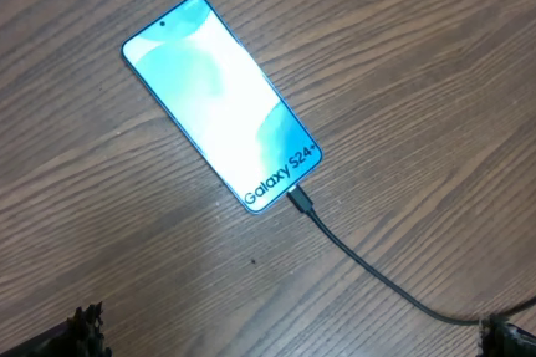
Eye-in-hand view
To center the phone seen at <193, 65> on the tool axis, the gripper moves 76mm left and 27mm up.
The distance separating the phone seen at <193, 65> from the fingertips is 253mm.
